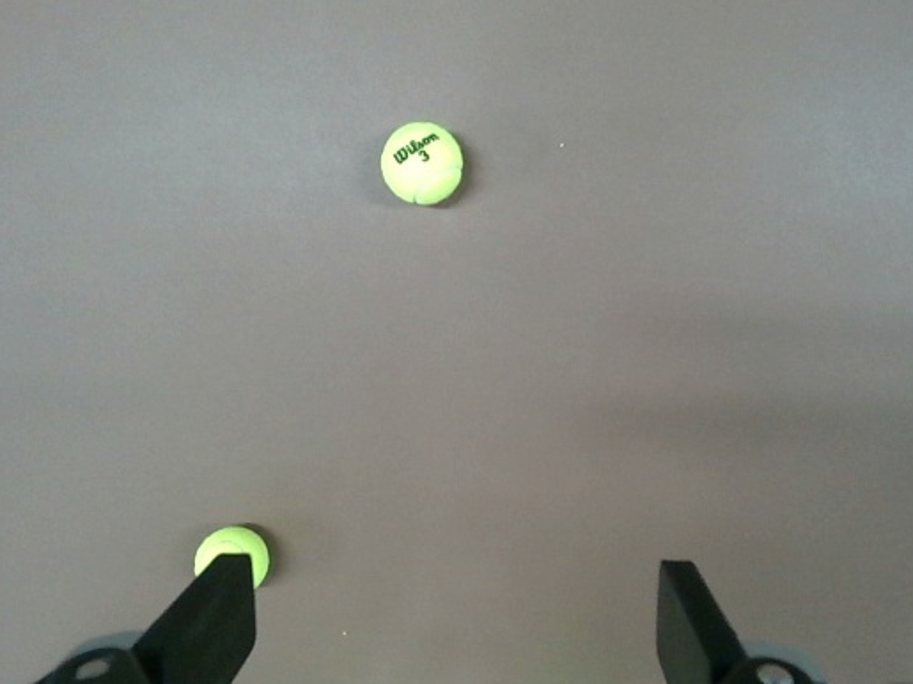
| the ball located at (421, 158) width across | 66 millimeters. |
